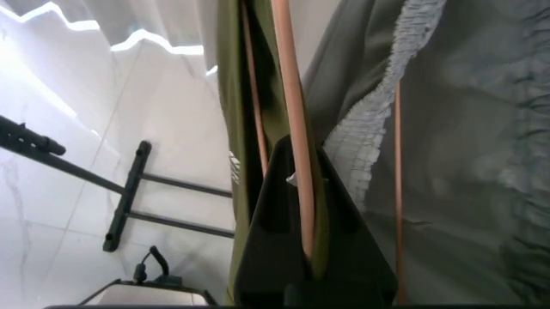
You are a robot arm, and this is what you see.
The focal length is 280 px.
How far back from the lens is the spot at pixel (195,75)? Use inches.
roughly 47.1 in
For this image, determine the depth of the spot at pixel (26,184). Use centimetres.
roughly 99.2 cm
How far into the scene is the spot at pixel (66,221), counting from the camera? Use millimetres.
roughly 977 mm
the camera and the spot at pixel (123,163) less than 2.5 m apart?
yes
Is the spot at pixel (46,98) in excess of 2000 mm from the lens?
no
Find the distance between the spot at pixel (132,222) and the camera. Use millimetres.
roughly 1006 mm
